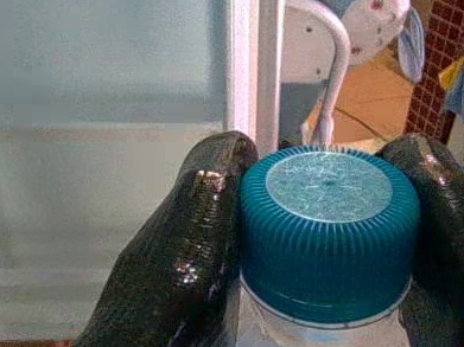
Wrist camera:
Operator: Find the true width of the blue ribbed cap. Report lengths in cm. Just the number.
Robot: 2.6
